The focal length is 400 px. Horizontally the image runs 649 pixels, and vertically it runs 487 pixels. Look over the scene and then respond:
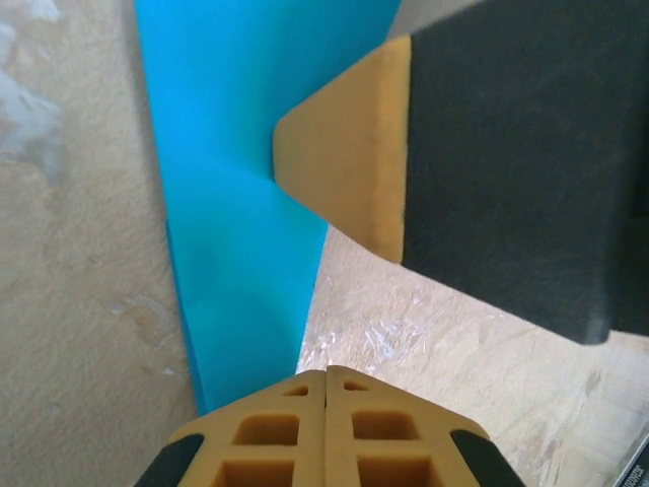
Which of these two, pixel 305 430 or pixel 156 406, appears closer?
pixel 305 430

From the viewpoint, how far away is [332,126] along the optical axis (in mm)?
71

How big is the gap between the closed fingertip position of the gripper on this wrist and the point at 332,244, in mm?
36

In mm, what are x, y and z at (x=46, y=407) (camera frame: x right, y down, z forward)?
(-51, 31, 72)

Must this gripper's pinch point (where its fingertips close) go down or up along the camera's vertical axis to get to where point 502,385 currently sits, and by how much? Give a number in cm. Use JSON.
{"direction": "down", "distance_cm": 3.0}

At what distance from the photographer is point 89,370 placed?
7.6cm

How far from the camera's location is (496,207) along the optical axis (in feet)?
0.192

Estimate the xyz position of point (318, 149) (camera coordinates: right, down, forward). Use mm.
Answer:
(0, -17, 75)

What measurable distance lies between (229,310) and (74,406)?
34mm

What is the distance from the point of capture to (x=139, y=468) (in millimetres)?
85

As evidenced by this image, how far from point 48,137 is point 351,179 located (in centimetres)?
5.2

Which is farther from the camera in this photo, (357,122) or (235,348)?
(235,348)

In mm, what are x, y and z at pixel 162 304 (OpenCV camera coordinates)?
(-33, 13, 82)

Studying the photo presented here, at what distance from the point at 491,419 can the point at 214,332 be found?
144 millimetres

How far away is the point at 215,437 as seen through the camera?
0.063m

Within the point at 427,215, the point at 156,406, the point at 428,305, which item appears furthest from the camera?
the point at 428,305

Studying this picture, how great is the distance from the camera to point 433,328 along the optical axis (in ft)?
0.456

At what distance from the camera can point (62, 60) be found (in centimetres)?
6.6

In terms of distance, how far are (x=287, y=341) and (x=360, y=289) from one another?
27 mm

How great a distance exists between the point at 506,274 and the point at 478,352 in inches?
4.43

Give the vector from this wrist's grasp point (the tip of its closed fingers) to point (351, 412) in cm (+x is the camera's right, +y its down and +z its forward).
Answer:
(0.5, -0.4, -2.3)

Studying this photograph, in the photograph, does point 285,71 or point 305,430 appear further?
point 285,71

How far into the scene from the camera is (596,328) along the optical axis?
2.33 inches

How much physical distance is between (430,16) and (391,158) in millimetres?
78

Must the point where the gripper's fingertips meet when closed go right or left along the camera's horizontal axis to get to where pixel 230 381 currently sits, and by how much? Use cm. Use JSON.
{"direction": "left", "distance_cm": 2.2}

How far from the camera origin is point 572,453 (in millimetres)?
243

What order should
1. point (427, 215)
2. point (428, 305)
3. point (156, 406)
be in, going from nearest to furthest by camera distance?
1. point (427, 215)
2. point (156, 406)
3. point (428, 305)
